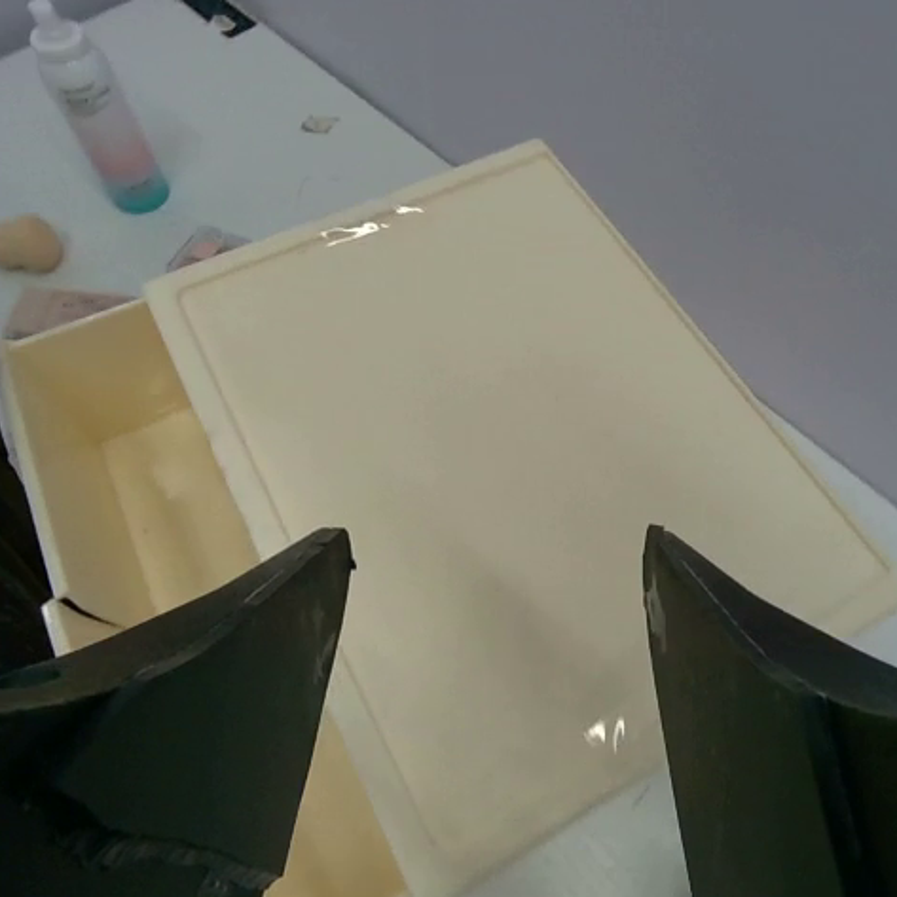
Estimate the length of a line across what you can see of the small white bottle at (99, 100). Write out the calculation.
Actual span ≈ 4.2 cm
Endpoints: (67, 120), (120, 89)
Apparent span = √((120 - 67)² + (120 - 89)²) = 61 px
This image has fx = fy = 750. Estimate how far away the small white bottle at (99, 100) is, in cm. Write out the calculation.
Distance from the camera = focal length × actual span / apparent span = 750 × 4.2 / 61 = 51.6 cm
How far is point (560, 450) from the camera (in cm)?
24.6
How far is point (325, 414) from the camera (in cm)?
24.7
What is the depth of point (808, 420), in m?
0.521
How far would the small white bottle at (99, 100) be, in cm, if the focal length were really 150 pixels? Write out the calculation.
Distance from the camera = focal length × actual span / apparent span = 150 × 4.2 / 61 = 10.3 cm
